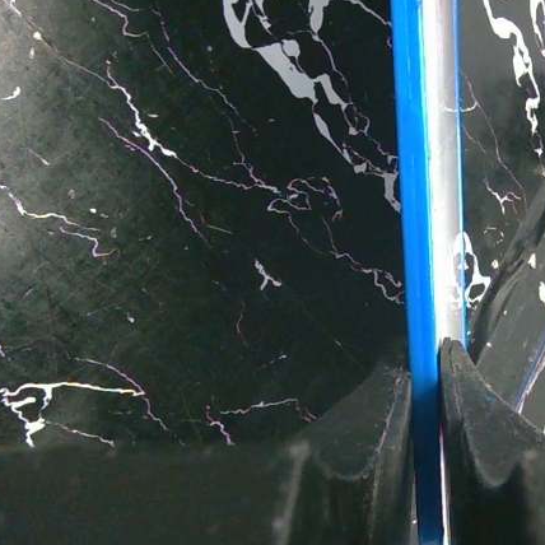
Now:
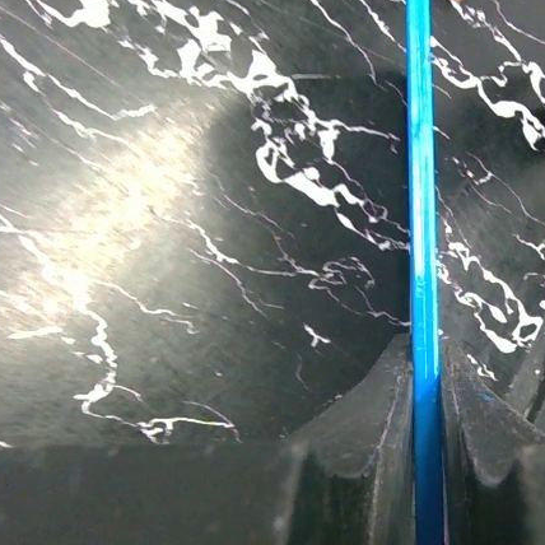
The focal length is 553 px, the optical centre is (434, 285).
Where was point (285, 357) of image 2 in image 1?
[226, 302]
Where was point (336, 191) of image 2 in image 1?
[317, 82]
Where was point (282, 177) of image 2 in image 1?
[252, 43]
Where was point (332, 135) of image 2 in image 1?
[324, 0]
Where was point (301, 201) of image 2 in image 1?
[272, 85]
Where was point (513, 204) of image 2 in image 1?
[490, 144]
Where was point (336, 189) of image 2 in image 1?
[318, 78]
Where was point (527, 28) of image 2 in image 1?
out of view
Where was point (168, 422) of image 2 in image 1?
[48, 388]
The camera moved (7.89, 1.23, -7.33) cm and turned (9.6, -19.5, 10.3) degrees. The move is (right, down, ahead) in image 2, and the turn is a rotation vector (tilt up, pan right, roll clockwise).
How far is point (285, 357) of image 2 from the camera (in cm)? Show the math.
In image 1: (226, 302)
Lens distortion: small
With the camera's turn undone = (226, 302) rotated by (-9.6, 19.5, -10.3) degrees = (435, 412)
Parallax in x = 435 - 285 = 150 px
Pixels from centre = 435 - 434 = 1 px
Depth = (focal length × move right - pixels from centre × move ahead) / parallax = (553 × 7.89 - 1 × (-7.33)) / 150 = (4363.17 - (-7.33)) / 150 = 4370.5 / 150 = 29.1 cm
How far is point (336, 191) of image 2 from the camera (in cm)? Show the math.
In image 1: (317, 82)
Lens distortion: small
With the camera's turn undone = (317, 82) rotated by (-9.6, 19.5, -10.3) degrees = (483, 191)
Parallax in x = 483 - 336 = 147 px
Pixels from centre = 483 - 434 = 49 px
Depth = (focal length × move right - pixels from centre × move ahead) / parallax = (553 × 7.89 - 49 × (-7.33)) / 147 = (4363.17 - (-359.17)) / 147 = 4722.34 / 147 = 32.1 cm
